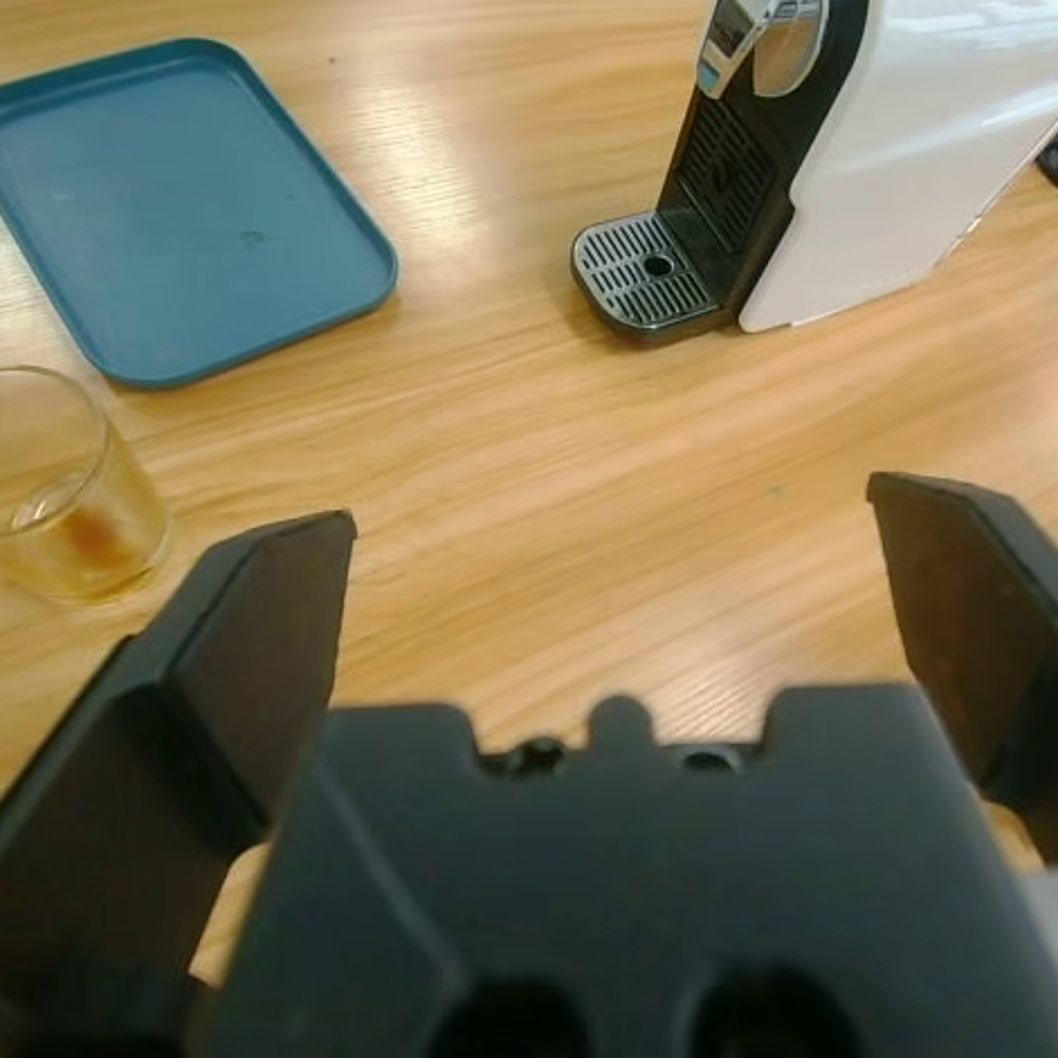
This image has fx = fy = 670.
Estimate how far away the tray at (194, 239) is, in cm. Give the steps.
Real size ≈ 17.9 cm
Edges: (39, 280), (300, 131)
Apparent size = √((300 − 39)² + (280 − 131)²) = 301 px
Depth = focal length × real size / apparent size = 670 × 17.9 / 301 = 39.8 cm
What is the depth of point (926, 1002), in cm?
3.8
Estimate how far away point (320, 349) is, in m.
0.375
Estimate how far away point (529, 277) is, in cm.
42.5
